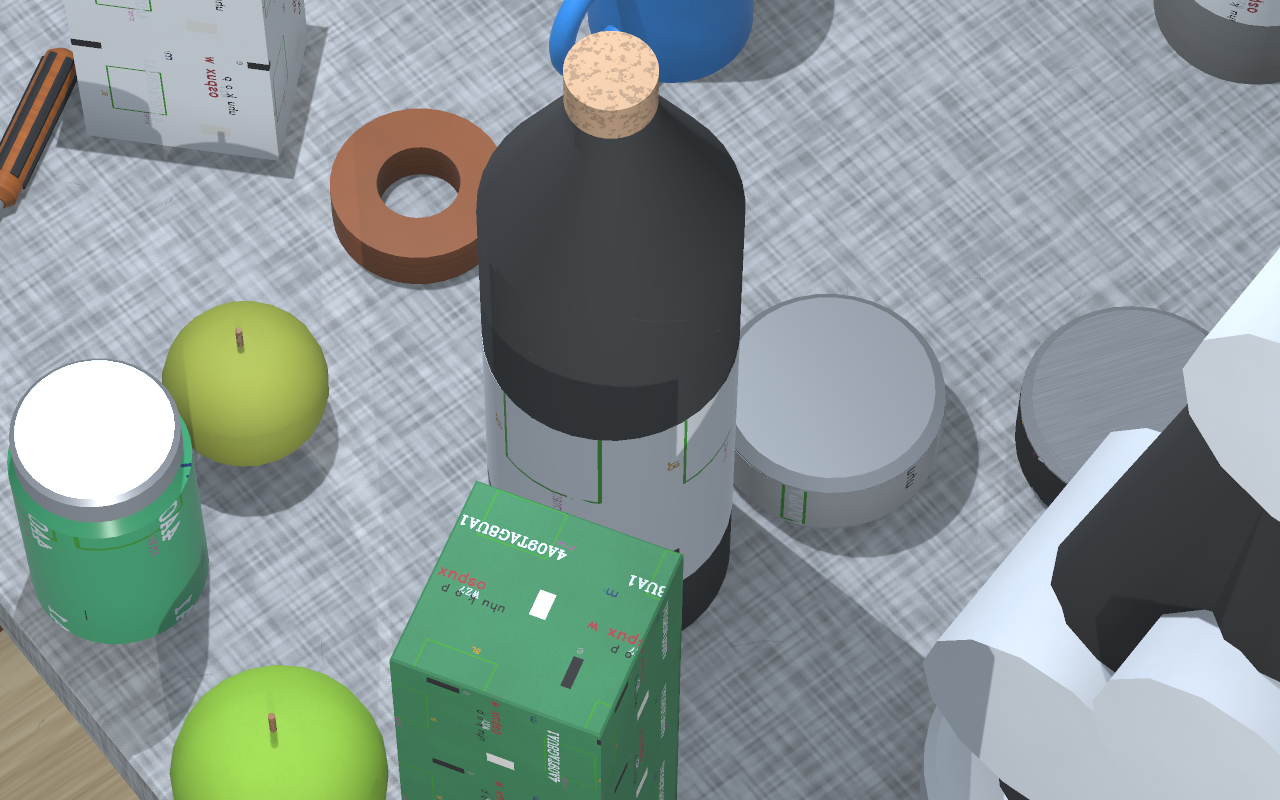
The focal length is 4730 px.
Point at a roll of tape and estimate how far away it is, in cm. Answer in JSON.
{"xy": [393, 160], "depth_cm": 180.9}
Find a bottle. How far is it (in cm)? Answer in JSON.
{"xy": [616, 311], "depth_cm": 151.8}
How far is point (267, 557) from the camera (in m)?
1.740
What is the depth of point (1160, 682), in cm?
143.5
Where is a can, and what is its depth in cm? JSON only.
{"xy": [835, 411], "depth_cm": 173.2}
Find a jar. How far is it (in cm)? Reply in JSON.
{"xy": [107, 501], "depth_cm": 163.1}
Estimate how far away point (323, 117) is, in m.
1.837
